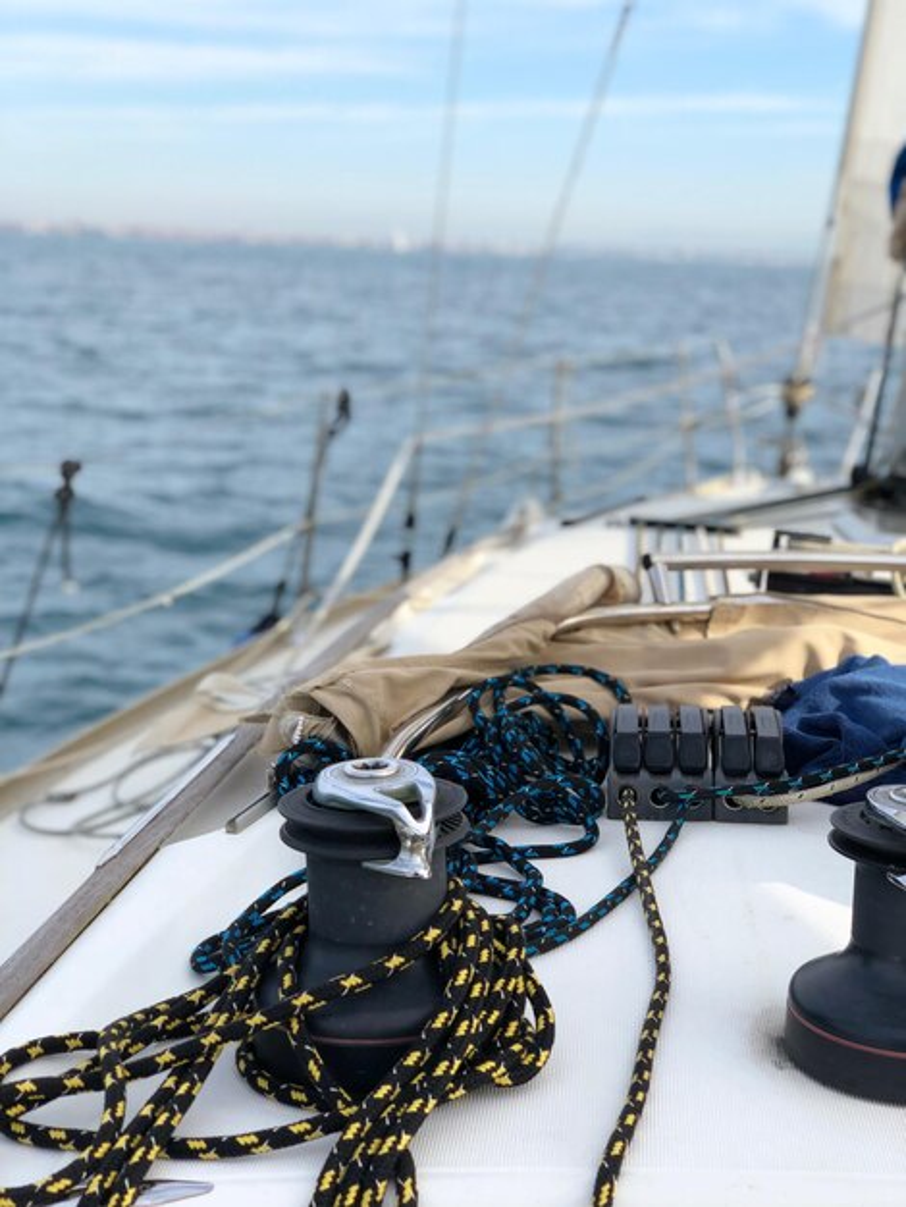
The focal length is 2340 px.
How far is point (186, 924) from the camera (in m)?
1.349
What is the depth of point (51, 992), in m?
1.260
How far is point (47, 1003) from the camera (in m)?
1.246
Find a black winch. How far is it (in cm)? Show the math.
Location: (367, 909)
Endpoints: (344, 1082), (386, 758)
Span in pixels = sqrt((386 - 344)^2 + (1082 - 758)^2) = 327 px
Physical span ≈ 15.5 cm
Distance from the camera = focal length * physical span / span in pixels = 2340 * 15.5 / 327 = 110.9 cm
